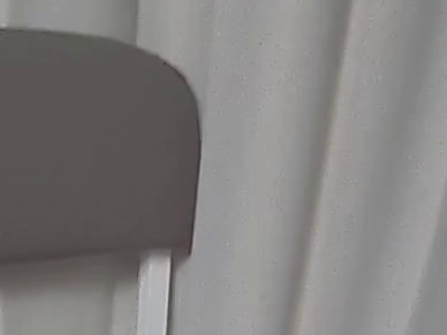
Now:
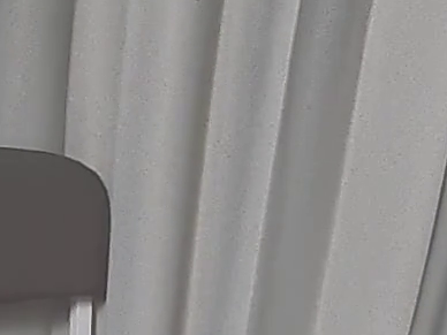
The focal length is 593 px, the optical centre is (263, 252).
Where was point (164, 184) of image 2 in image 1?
[286, 84]
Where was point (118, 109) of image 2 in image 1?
out of view
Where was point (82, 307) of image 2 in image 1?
[156, 264]
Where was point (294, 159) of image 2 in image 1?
out of view
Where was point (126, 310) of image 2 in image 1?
[220, 270]
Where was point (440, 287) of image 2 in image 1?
out of view
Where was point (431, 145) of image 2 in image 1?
out of view
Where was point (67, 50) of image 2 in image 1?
out of view
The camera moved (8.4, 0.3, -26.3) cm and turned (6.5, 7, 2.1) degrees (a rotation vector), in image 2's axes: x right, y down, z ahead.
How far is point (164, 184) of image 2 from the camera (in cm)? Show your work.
Same point in image 1: (286, 84)
Lens distortion: too large to triangulate
Depth ~ 76.3 cm
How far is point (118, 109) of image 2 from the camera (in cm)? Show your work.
Same point in image 1: out of view, so can't triangulate
Depth ~ 77.7 cm
